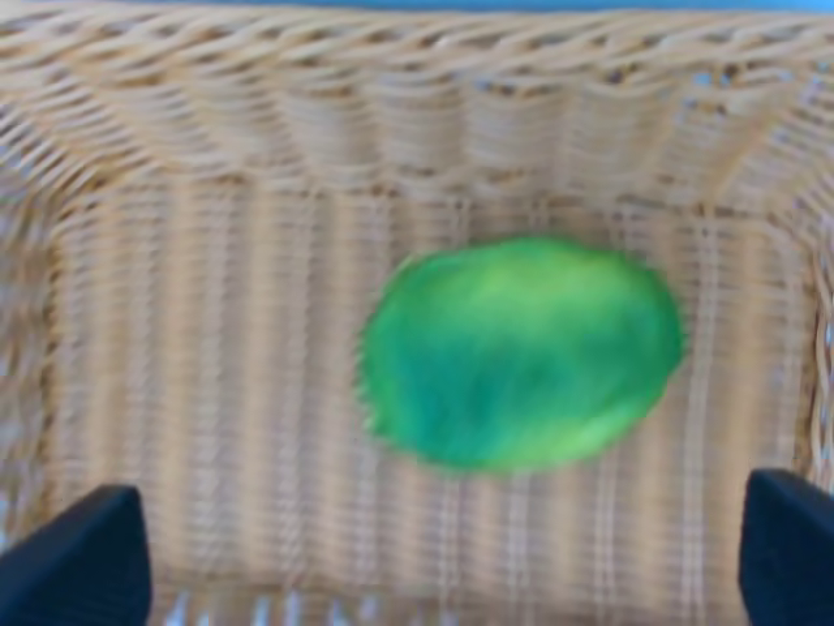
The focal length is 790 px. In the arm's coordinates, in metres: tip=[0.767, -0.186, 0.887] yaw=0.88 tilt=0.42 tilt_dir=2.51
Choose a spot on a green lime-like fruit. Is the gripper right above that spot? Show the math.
Green lime-like fruit: at (521, 354)
Going straight down, the gripper lands at: (426, 436)
Gap right in the picture ~ 0.024 m
Gap up in the picture ~ 0.021 m
Picture right, in the arm's axes = (cos(yaw), sin(yaw)) = (cos(0.88), sin(0.88)) = (0.637, 0.771)
Picture up, in the arm's axes = (-sin(yaw), cos(yaw)) = (-0.771, 0.637)
Move = gap right * picture right + gap up * picture up = 0.024 * (0.637, 0.771) + 0.021 * (-0.771, 0.637) = (-0.001, 0.032) m
Goal = tip + move = (0.767, -0.186) + (-0.001, 0.032) = (0.766, -0.154) m
Length of the move = sqrt((-0.001)**2 + 0.032**2) = 0.032 m
Lined up (within 0.02 m)? 0.032 >= 0.02, so no
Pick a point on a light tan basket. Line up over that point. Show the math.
Light tan basket: at (197, 393)
Going straight down, the gripper lands at: (426, 436)
Gap right in the picture ~ -0.072 m
Gap up in the picture ~ 0.008 m
Picture right, in the arm's axes = (cos(yaw), sin(yaw)) = (cos(0.88), sin(0.88)) = (0.637, 0.771)
Picture up, in the arm's axes = (-sin(yaw), cos(yaw)) = (-0.771, 0.637)
Move = gap right * picture right + gap up * picture up = -0.072 * (0.637, 0.771) + 0.008 * (-0.771, 0.637) = (-0.052, -0.050) m
Goal = tip + move = (0.767, -0.186) + (-0.052, -0.050) = (0.715, -0.236) m
Length of the move = sqrt((-0.052)**2 + (-0.050)**2) = 0.072 m
Lined up before moving (within 0.02 m)? 0.072 >= 0.02, so no
